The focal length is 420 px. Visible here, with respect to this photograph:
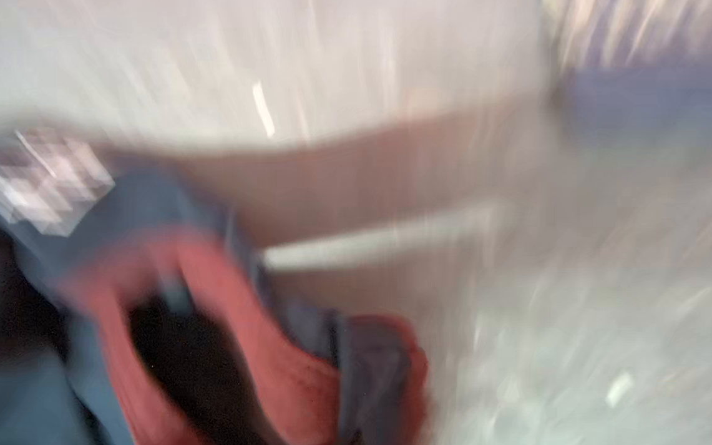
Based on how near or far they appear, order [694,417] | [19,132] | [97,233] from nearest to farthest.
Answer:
[694,417]
[97,233]
[19,132]

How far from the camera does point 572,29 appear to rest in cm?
21.5

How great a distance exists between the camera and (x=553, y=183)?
0.737ft

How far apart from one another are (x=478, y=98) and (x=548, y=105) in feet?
0.12

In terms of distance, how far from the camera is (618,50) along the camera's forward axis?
20.5 centimetres

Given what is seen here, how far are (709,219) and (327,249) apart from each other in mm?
186

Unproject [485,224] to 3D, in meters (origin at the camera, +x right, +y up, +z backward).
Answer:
(0.068, -0.001, -0.228)

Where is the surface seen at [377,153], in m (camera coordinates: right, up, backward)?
(0.012, 0.038, -0.248)

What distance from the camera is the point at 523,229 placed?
22.4 cm

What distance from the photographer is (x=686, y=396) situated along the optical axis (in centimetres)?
19.8

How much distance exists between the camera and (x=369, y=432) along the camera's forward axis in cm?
16.6

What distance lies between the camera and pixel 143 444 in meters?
0.19

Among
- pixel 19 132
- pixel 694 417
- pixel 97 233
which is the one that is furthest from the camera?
pixel 19 132

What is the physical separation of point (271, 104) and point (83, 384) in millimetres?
184

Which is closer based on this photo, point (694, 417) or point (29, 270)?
point (694, 417)

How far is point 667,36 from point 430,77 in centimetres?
11.0

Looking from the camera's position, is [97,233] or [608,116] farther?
[97,233]

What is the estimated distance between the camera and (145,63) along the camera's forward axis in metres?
0.30

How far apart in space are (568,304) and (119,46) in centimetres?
33.9

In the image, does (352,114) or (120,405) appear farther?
(352,114)

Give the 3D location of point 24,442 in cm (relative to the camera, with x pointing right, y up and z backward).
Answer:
(-18.2, -11.3, -22.1)

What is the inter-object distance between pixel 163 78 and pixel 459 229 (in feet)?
0.74

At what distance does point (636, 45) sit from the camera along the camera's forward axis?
8.02 inches
